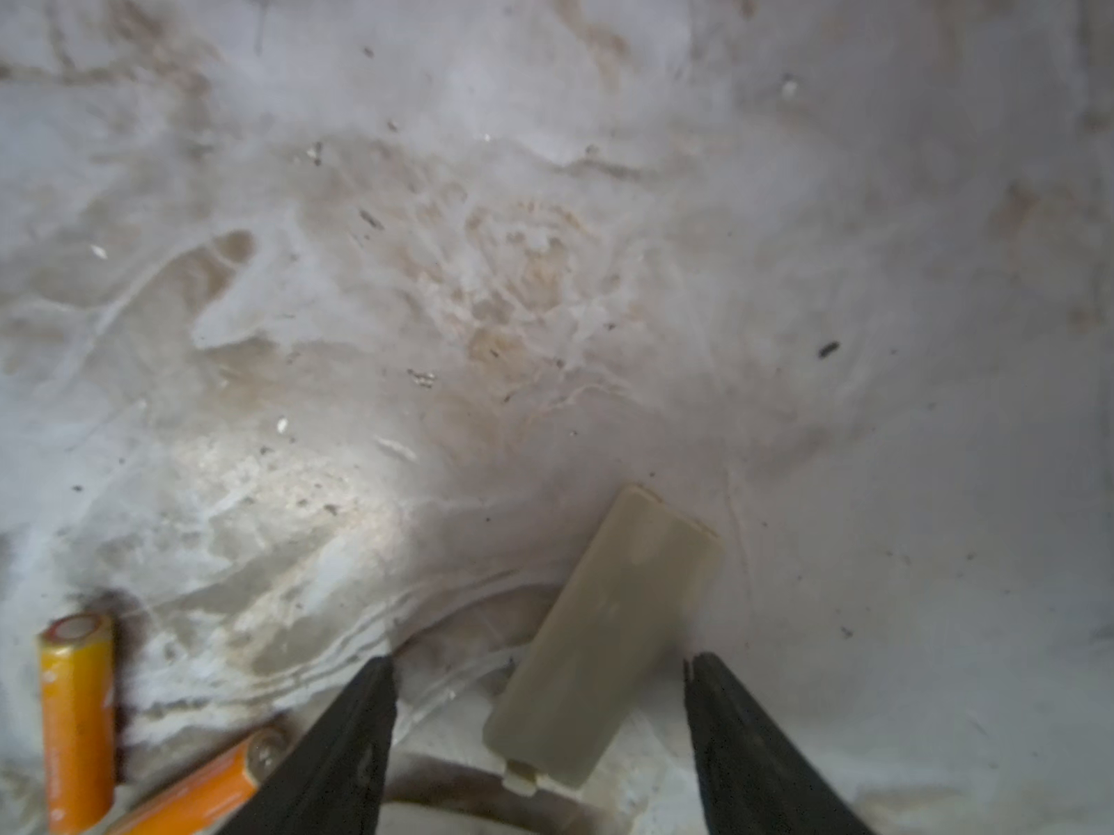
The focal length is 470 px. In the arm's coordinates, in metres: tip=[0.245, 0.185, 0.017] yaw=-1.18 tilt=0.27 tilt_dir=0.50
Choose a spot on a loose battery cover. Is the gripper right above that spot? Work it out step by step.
Loose battery cover: at (608, 614)
Where the gripper would land: (537, 667)
Gap right in the picture ≈ 0.014 m
Gap up in the picture ≈ 0.011 m
Picture right, in the arm's axes = (cos(yaw), sin(yaw)) = (cos(-1.18), sin(-1.18)) = (0.381, -0.925)
Picture up, in the arm's axes = (-sin(yaw), cos(yaw)) = (0.925, 0.381)
Move = gap right * picture right + gap up * picture up = 0.014 * (0.381, -0.925) + 0.011 * (0.925, 0.381) = (0.016, -0.009) m
Goal = tip + move = (0.245, 0.185) + (0.016, -0.009) = (0.261, 0.176) m
Distance to move = sqrt(0.016^2 + (-0.009)^2) = 0.018 m
Lined up (within 0.02 m)? 0.018 < 0.02, so yes
